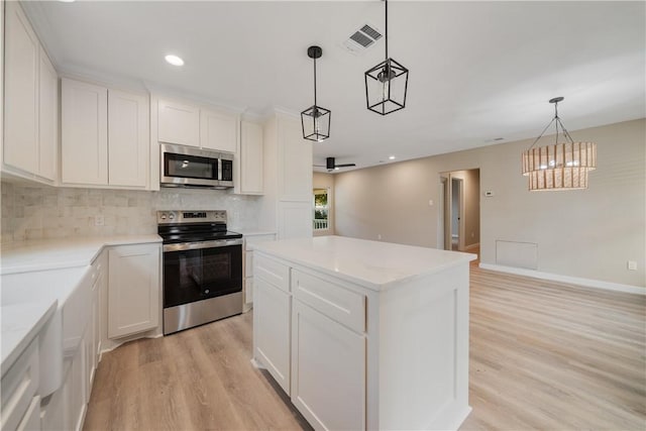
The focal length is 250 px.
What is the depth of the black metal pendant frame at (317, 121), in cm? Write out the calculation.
Endpoints: (315, 104), (315, 141)
Real size ≈ 29.4 cm
Size in the image = 141 − 104 = 37 px
Distance = focal length × real size / size in the image = 250 × 29.4 / 37 = 198.6 cm
